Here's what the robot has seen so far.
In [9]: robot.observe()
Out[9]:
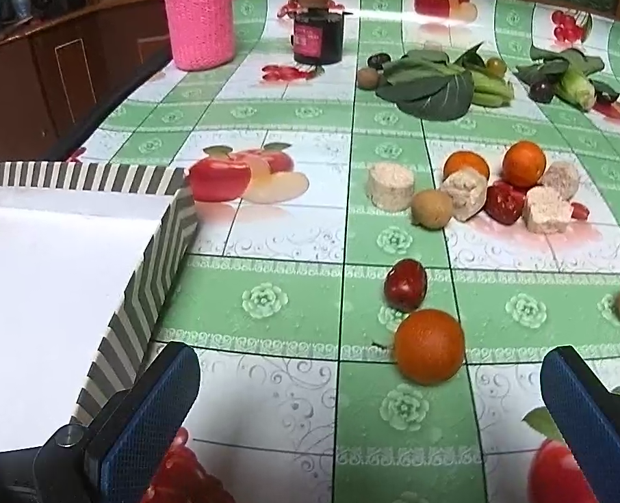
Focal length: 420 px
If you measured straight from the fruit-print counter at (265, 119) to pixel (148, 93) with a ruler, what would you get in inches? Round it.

6

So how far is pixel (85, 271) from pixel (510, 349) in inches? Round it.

9

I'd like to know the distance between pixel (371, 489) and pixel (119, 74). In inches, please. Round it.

59

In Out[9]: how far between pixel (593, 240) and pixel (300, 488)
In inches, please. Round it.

9

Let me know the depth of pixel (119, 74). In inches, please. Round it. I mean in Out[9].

50

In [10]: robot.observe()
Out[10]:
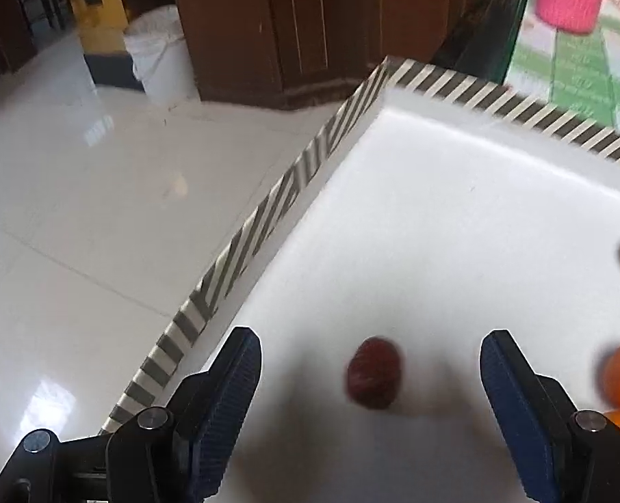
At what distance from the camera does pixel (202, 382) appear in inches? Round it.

4

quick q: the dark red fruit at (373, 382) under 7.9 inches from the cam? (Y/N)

Y

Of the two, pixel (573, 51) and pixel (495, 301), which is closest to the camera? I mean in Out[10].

pixel (495, 301)

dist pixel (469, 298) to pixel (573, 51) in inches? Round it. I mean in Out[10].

13

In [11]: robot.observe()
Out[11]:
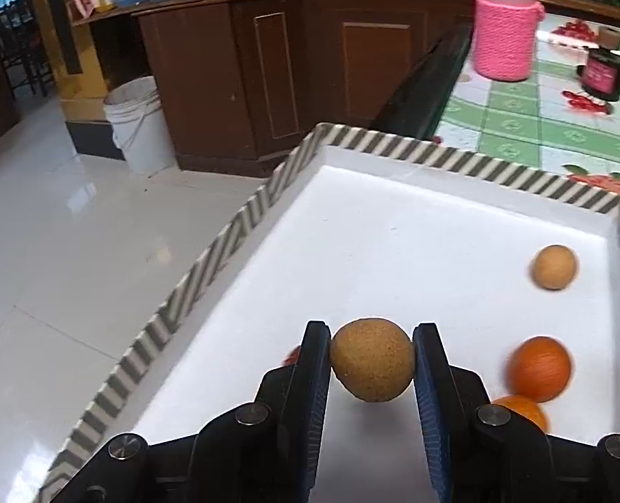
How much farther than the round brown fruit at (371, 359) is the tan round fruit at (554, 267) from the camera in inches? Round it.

4

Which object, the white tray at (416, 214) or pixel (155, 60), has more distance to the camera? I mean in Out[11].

pixel (155, 60)

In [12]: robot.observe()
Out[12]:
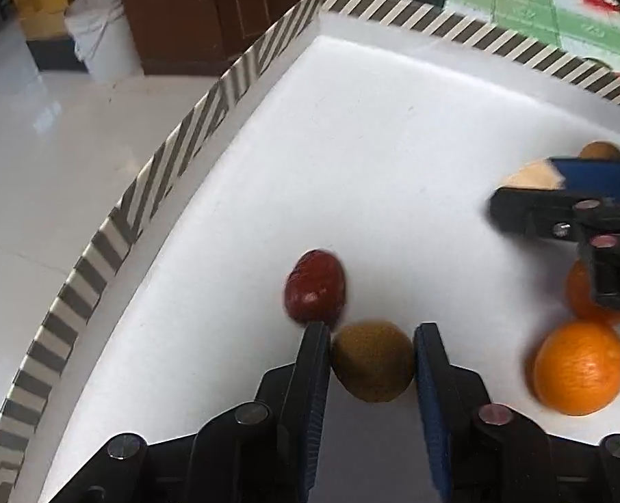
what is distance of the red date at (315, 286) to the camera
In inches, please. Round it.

5

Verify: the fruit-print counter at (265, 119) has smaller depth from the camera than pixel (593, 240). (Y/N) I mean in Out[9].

N

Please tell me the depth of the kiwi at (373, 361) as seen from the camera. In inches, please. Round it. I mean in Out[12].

4

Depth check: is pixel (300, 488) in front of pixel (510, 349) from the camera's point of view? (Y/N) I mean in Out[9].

Y

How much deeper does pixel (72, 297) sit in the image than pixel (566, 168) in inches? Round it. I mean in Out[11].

40

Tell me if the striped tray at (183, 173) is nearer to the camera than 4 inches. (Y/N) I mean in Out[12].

N

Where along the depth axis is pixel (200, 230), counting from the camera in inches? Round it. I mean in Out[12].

7

